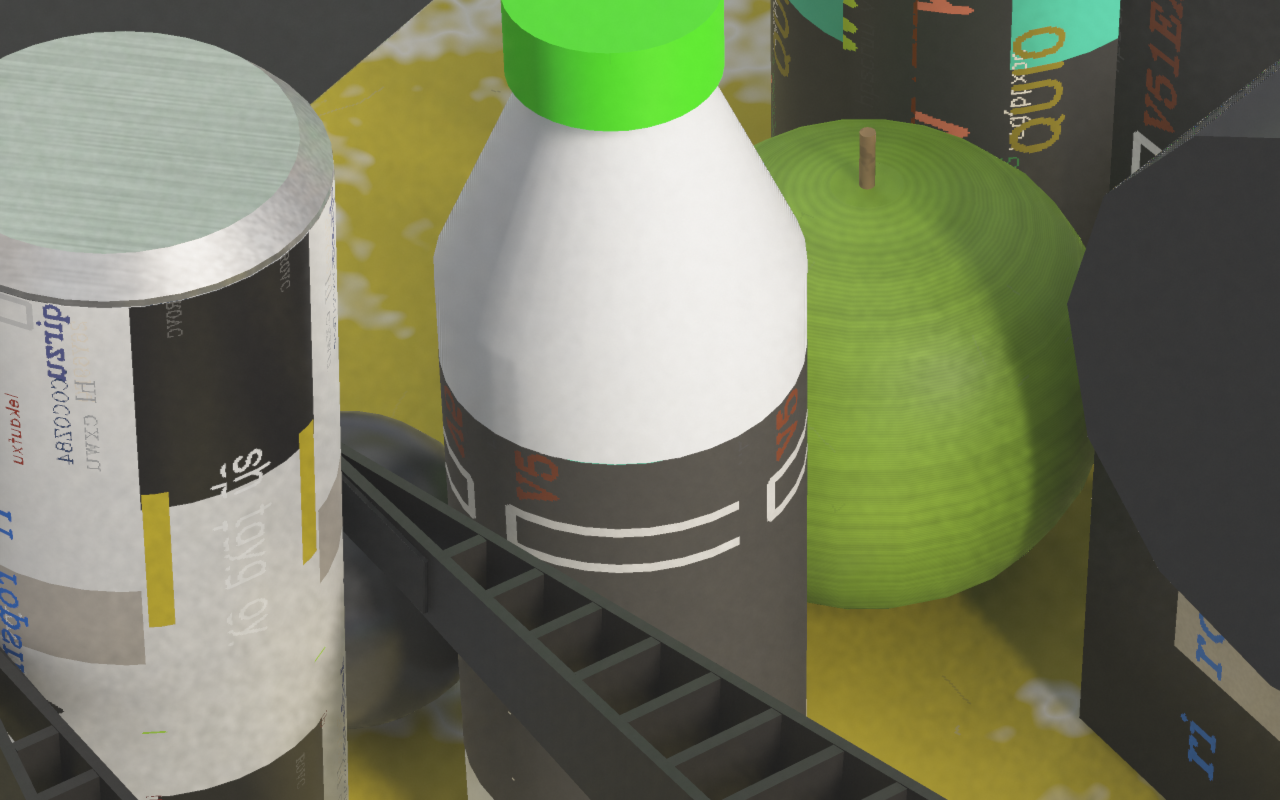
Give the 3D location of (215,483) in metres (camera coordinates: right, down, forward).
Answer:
(-0.052, 0.010, 0.573)

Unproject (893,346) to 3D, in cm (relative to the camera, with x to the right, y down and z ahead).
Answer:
(3.8, -0.8, 70.7)

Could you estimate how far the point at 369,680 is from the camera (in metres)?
0.711

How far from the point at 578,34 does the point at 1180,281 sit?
0.235 metres

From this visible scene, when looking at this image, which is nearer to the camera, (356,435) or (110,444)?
(110,444)

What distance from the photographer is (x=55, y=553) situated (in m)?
0.578

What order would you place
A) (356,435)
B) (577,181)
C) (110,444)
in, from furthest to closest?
1. (356,435)
2. (577,181)
3. (110,444)

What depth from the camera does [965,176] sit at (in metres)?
0.726

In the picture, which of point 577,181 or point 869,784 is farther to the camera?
point 577,181

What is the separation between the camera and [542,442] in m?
0.646

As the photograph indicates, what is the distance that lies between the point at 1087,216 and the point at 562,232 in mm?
186

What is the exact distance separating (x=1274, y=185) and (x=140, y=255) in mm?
207

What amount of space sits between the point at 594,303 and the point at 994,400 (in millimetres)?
100

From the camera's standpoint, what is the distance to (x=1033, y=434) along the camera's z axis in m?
0.717

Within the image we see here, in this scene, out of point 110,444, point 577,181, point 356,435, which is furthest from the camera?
point 356,435

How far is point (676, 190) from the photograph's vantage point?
0.630 m

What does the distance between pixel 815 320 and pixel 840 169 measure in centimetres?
2.9

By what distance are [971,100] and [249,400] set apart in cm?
23.3

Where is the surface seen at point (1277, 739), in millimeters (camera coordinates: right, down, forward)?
(94, 50, 685)

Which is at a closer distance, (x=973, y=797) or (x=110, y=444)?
(x=110, y=444)

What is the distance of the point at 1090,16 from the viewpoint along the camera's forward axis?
2.514 feet

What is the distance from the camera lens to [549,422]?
643 millimetres

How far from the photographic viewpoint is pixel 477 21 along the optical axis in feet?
2.885
